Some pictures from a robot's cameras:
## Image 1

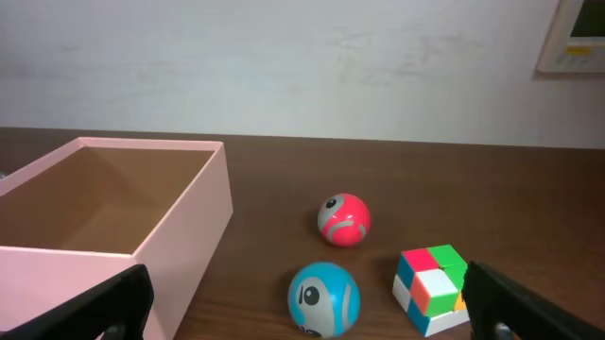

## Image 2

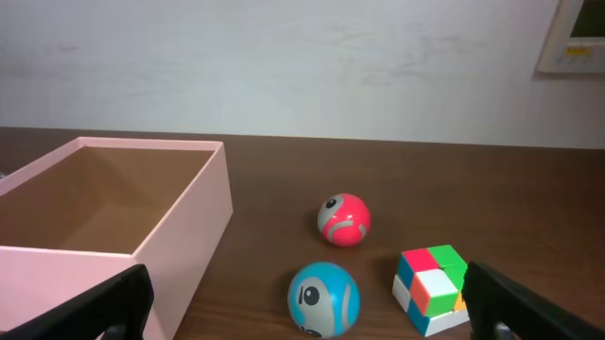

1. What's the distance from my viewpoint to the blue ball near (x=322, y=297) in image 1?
Roughly 23cm
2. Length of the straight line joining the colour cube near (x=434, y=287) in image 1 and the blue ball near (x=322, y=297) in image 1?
Roughly 9cm
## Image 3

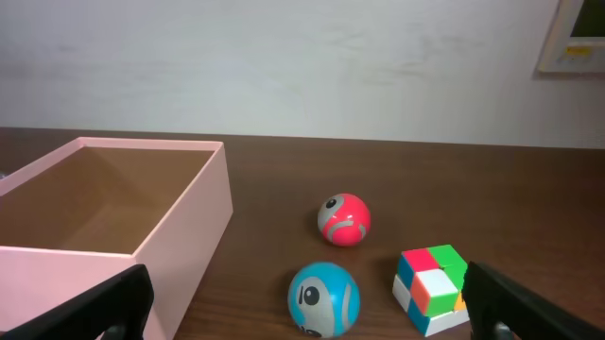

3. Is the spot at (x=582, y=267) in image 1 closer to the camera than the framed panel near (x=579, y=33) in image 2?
Yes
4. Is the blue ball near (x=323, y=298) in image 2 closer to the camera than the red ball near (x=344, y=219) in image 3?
Yes
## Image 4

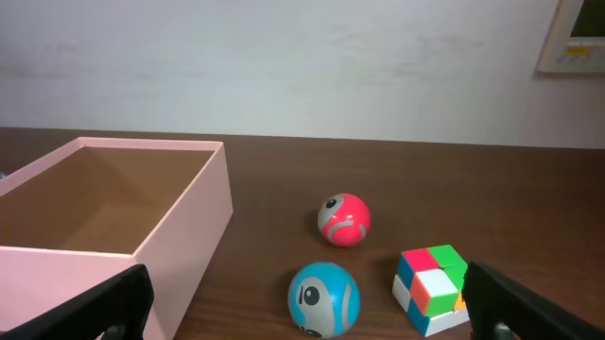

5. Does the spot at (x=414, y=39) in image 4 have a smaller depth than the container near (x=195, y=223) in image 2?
No
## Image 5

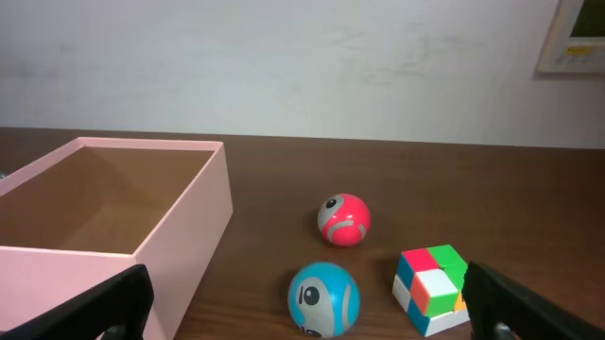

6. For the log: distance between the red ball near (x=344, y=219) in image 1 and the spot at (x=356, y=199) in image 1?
Roughly 3cm
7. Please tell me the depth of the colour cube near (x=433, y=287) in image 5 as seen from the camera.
Roughly 24cm
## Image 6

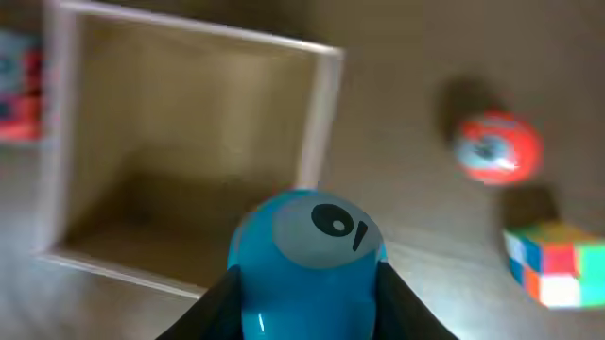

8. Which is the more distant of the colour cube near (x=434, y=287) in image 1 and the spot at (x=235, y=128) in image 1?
The spot at (x=235, y=128) in image 1
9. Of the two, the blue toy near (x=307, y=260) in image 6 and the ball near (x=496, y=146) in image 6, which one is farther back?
The ball
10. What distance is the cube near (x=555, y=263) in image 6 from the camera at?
Roughly 24cm
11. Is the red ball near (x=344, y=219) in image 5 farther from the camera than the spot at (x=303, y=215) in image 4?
No
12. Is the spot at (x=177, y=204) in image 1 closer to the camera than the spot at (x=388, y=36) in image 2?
Yes
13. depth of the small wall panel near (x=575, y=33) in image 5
Roughly 48cm
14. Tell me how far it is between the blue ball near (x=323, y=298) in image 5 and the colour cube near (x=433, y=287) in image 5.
Roughly 9cm
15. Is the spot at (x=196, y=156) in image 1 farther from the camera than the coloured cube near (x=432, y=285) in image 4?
Yes
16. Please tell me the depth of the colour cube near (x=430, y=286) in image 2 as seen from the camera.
Roughly 24cm
